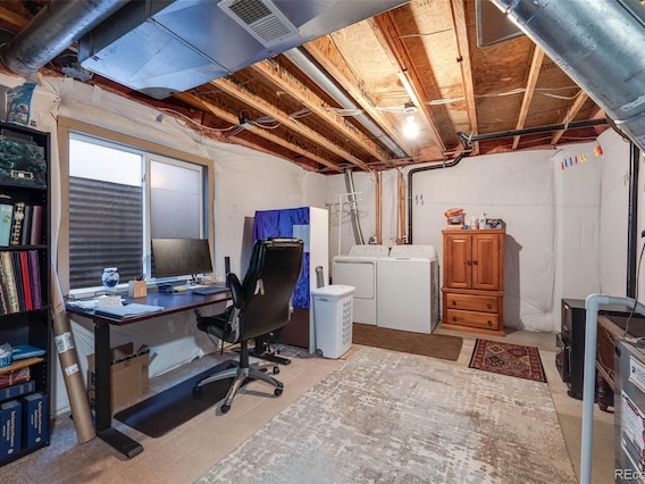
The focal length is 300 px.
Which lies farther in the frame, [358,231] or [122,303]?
[358,231]

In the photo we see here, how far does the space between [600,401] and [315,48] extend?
10.5ft

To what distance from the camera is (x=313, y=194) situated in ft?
16.9

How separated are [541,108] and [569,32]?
107 inches

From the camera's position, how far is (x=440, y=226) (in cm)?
464

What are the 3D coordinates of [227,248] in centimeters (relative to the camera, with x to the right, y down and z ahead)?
(-110, 7, 351)

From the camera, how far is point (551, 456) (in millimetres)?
1715

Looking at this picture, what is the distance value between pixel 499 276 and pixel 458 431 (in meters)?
2.49

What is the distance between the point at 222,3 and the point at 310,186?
12.4 ft

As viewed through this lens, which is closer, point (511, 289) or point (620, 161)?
point (620, 161)

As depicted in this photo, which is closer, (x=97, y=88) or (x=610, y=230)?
(x=97, y=88)

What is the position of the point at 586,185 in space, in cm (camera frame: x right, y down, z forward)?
(333, -71, 379)

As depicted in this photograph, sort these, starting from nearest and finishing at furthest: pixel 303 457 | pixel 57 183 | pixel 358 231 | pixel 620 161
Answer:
pixel 303 457, pixel 57 183, pixel 620 161, pixel 358 231

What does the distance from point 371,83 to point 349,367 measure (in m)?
2.61

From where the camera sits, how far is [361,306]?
14.6ft

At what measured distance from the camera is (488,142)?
13.9ft

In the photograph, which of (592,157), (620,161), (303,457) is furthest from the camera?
(592,157)

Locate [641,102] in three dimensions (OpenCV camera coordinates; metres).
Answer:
(1.04, -0.45, 0.98)

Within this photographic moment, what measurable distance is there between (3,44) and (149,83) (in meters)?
0.81

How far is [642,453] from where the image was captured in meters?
0.96

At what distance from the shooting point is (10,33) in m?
1.87

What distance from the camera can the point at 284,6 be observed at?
1.32 metres

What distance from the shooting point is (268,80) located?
2.34 meters
